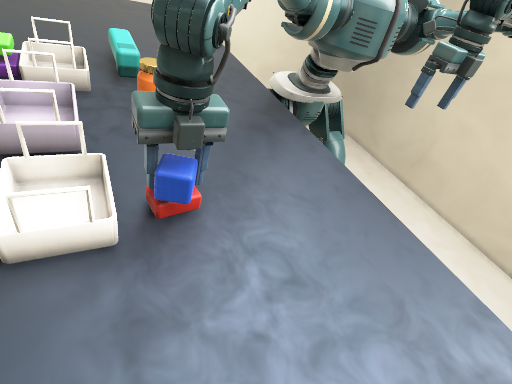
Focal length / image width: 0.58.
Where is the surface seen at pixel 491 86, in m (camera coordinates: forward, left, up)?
(1.857, -1.436, 0.643)

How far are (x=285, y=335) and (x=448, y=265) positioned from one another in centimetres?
187.1

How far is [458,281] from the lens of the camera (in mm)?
496

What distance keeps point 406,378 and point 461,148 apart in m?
2.140

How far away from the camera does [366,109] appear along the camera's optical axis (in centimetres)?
269.2

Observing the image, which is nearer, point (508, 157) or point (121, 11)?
point (121, 11)

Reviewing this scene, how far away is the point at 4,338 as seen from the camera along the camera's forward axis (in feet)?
0.944

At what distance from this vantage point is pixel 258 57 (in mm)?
2655

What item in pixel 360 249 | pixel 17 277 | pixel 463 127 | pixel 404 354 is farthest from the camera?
pixel 463 127

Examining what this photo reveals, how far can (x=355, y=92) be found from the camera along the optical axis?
277.8cm

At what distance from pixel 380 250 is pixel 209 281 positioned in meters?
0.293

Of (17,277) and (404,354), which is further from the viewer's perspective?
(404,354)

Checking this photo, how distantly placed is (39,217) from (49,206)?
21 mm

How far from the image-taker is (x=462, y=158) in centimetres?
204.7

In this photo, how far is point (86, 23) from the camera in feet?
3.288

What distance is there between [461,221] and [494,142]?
1.826ft

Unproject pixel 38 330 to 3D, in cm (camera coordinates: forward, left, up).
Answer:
(29.9, 21.4, -13.6)

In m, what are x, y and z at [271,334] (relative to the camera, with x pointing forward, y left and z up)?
(0.353, -0.018, -0.165)

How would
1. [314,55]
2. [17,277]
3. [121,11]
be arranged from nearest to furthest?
[17,277] → [314,55] → [121,11]

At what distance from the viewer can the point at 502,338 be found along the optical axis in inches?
16.92

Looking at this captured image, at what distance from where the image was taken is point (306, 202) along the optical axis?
0.558 meters

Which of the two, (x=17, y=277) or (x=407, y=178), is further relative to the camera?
(x=407, y=178)

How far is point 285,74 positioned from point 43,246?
1.007m
